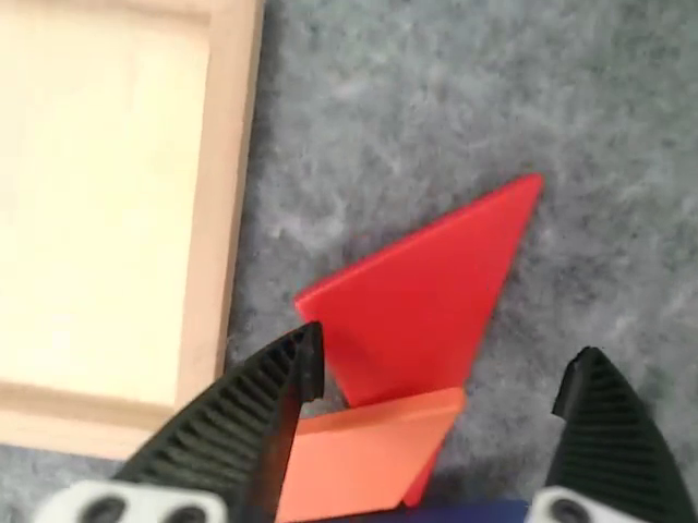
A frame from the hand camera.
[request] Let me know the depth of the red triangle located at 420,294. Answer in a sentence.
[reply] Looking through the camera, the red triangle located at 420,294 is about 124 mm away.
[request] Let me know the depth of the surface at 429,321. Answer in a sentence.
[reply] Looking through the camera, the surface at 429,321 is about 126 mm away.
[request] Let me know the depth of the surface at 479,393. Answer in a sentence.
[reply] Looking through the camera, the surface at 479,393 is about 137 mm away.
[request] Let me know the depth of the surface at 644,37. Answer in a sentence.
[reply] Looking through the camera, the surface at 644,37 is about 121 mm away.
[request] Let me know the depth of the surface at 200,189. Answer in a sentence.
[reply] Looking through the camera, the surface at 200,189 is about 119 mm away.
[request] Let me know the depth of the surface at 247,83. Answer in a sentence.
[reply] Looking through the camera, the surface at 247,83 is about 114 mm away.
